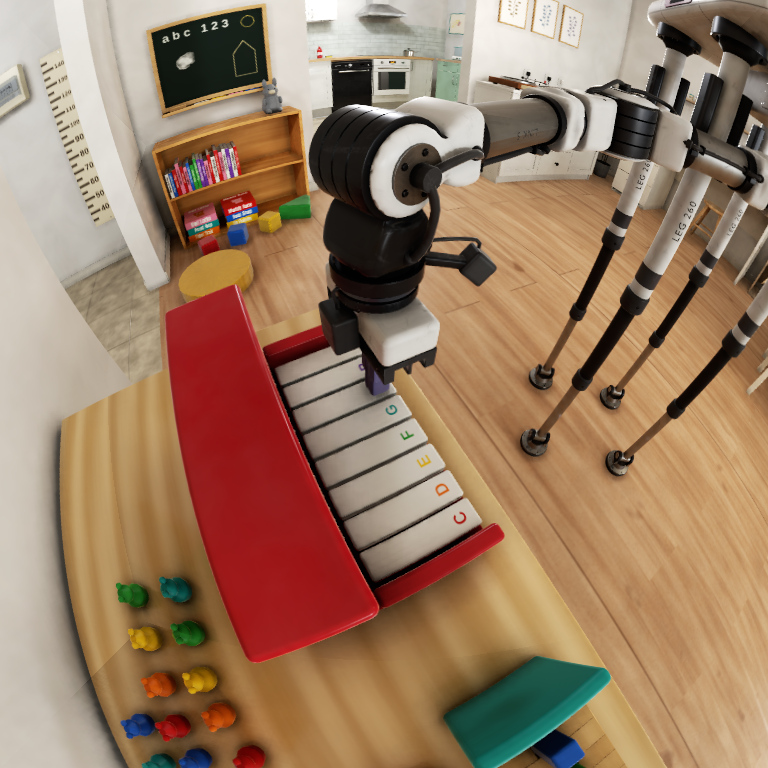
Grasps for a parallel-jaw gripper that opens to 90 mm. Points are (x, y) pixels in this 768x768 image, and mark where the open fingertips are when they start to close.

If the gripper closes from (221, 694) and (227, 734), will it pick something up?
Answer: Yes

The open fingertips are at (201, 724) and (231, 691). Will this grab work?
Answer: Yes

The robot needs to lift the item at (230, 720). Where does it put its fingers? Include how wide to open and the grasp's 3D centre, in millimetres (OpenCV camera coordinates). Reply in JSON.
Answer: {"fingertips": [[196, 714], [251, 714]], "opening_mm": 59, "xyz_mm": [-149, 307, 198]}

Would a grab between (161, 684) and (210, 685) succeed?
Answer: No

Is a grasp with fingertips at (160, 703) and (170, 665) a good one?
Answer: Yes

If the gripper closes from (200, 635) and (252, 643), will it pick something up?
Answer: No

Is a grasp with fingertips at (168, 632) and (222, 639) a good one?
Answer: Yes

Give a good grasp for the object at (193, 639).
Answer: [[170, 643], [217, 619]]

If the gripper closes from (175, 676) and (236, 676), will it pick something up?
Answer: Yes

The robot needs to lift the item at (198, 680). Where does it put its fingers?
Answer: [[177, 674], [233, 681]]

